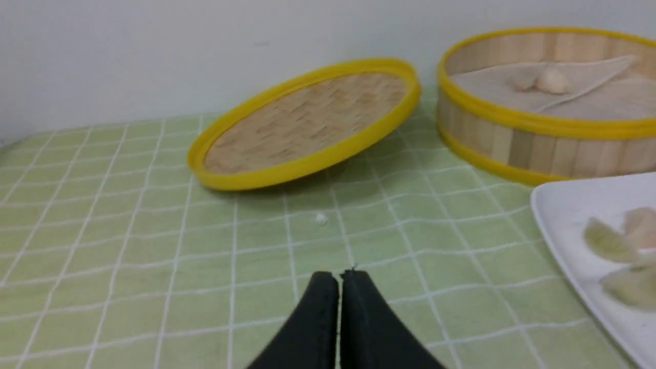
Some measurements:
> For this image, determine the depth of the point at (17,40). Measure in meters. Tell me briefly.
0.53 m.
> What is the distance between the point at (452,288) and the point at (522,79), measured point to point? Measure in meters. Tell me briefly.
About 0.31 m apart.
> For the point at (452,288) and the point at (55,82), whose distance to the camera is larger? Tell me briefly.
Looks like the point at (55,82).
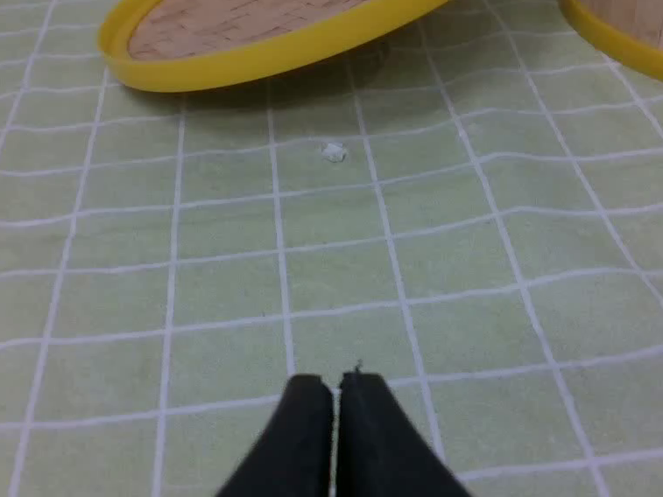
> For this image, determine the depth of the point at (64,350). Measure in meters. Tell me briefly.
0.31 m.
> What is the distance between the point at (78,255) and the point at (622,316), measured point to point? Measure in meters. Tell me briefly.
About 0.23 m apart.
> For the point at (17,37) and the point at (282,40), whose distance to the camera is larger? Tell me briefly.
Looks like the point at (17,37).
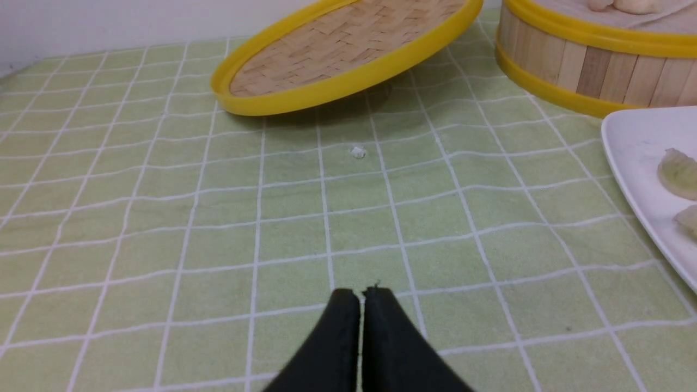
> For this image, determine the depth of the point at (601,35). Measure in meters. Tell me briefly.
0.37 m.
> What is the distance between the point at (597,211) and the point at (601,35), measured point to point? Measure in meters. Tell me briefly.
About 0.14 m apart.
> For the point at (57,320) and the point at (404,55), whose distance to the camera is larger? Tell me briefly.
Looks like the point at (404,55).
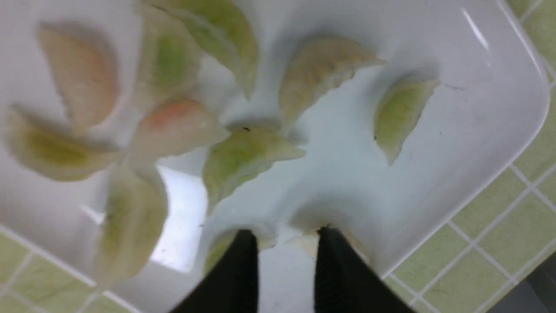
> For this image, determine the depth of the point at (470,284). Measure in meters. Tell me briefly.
0.26 m.
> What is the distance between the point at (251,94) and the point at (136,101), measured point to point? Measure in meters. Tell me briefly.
About 0.05 m apart.
